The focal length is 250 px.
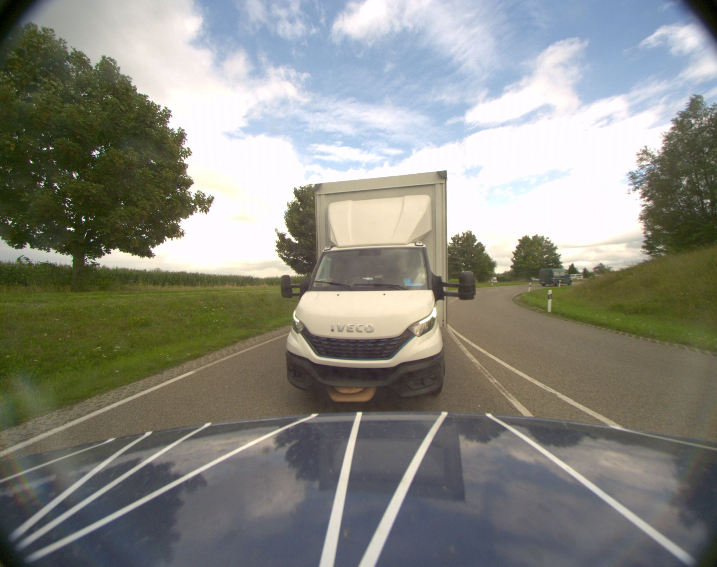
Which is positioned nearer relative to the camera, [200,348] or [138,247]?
[200,348]

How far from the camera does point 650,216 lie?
17308 millimetres

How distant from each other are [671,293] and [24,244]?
88.7 ft

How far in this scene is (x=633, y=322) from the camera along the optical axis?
10.0m

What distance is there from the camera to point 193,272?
29.2 metres

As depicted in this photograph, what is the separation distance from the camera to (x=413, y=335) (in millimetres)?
2706

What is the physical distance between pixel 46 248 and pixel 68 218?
1837mm

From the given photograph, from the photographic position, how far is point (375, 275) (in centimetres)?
476

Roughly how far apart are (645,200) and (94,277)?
33.8 metres

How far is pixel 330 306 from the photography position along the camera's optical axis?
3344 millimetres

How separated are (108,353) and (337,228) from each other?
19.5 feet

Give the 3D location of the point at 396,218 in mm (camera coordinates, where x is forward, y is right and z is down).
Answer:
(4334, 624, -1164)

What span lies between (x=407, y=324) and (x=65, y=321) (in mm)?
8007

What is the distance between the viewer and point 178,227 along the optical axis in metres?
12.6

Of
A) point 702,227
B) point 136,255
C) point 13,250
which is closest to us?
point 13,250

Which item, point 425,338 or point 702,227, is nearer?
point 425,338

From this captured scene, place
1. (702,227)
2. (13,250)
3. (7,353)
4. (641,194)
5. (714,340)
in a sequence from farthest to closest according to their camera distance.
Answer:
1. (641,194)
2. (702,227)
3. (13,250)
4. (714,340)
5. (7,353)

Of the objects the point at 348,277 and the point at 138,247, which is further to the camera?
the point at 138,247

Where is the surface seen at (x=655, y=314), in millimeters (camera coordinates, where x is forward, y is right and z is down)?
(10382, 12188, 1142)

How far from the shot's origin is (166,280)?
2428 cm

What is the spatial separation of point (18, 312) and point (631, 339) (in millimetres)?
15618

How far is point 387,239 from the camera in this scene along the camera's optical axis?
409cm

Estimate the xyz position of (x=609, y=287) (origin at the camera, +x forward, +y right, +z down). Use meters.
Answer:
(15.80, 15.68, 0.08)
